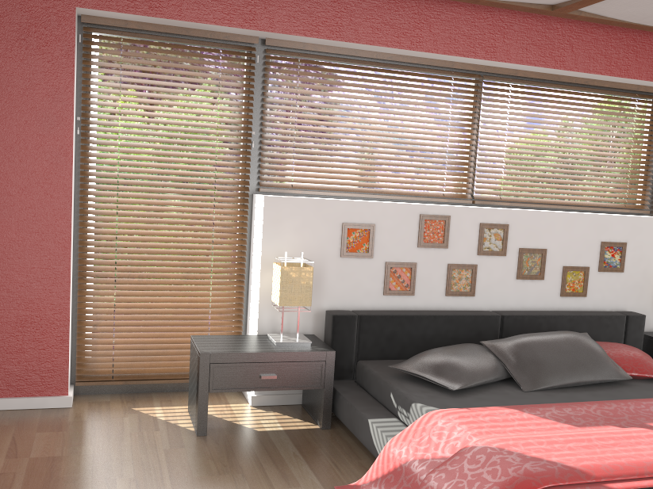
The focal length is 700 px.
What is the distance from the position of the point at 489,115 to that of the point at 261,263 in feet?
6.02

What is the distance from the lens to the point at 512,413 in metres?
3.04

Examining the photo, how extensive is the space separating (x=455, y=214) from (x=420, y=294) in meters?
0.53

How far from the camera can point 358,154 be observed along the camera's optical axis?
171 inches

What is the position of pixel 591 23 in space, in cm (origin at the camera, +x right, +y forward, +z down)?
(170, 454, -142)

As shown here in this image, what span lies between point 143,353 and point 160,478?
1.22 m

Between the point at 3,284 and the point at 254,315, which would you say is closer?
the point at 3,284

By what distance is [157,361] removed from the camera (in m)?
4.09

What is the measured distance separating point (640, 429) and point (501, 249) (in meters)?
1.70

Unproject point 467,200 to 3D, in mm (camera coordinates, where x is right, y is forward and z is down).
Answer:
(919, 4580, -283)

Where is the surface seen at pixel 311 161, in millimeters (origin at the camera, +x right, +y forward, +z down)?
(-92, 4321, -509)

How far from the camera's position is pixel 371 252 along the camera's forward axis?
4128 mm

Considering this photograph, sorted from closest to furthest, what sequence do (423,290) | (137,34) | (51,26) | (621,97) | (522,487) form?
(522,487), (51,26), (137,34), (423,290), (621,97)

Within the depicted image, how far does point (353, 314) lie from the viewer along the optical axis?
3951 millimetres

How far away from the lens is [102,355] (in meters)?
4.00

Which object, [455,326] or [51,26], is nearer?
[51,26]

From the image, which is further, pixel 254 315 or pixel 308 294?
pixel 254 315

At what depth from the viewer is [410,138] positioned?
4.43m

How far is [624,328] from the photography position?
452 centimetres

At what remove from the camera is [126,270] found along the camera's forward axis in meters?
3.99

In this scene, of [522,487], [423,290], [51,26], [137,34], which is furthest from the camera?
[423,290]

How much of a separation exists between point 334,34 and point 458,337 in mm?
1898

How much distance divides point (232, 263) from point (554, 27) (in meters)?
2.50
